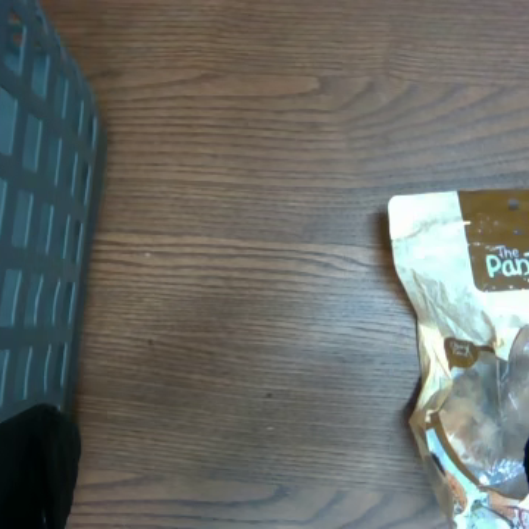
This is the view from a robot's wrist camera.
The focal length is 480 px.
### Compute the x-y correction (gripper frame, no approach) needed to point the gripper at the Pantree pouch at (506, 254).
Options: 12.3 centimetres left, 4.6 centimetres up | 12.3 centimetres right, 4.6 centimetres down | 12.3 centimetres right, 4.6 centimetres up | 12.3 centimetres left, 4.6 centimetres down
12.3 centimetres right, 4.6 centimetres down

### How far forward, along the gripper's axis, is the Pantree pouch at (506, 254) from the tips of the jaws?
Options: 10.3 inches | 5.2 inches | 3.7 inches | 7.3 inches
7.3 inches

